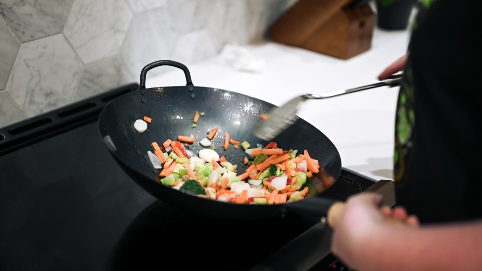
1. Which lies at the greater depth: the wok at [223, 118] or point [247, 231]?
That would be the wok at [223, 118].
2. Which lies at the greater depth: the crumpled white paper towel or the carrot stick at [267, 151]?
That would be the crumpled white paper towel.
3. Which lies at the greater depth: point [182, 47] or the metal spatula?
That would be point [182, 47].
